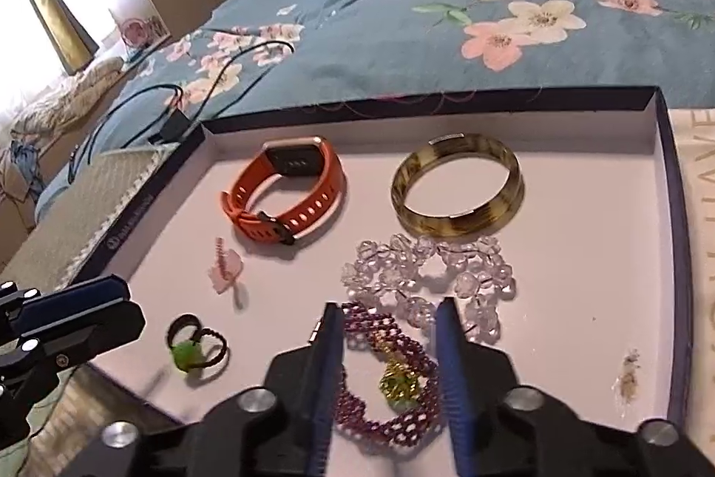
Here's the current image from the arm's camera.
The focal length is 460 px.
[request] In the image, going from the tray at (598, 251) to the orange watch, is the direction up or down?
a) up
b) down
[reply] a) up
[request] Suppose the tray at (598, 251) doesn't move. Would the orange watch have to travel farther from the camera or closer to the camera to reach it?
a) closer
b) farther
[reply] a) closer
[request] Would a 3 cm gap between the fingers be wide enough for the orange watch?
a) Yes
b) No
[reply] b) No
